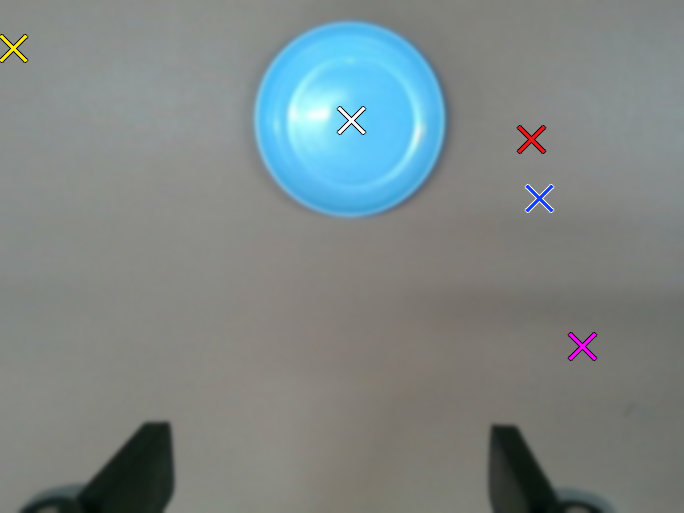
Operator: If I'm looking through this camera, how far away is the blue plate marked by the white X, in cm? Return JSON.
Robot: {"value_cm": 58.3}
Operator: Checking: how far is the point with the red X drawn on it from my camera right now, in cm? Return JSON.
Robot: {"value_cm": 58.1}
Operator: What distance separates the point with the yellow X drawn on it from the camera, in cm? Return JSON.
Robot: {"value_cm": 59.6}
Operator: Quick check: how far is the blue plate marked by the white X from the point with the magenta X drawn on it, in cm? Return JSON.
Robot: {"value_cm": 37.5}
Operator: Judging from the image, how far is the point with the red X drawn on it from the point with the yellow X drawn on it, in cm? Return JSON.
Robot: {"value_cm": 57.5}
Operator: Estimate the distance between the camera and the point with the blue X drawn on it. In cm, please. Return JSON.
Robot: {"value_cm": 59.3}
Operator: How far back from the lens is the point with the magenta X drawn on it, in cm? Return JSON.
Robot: {"value_cm": 62.3}
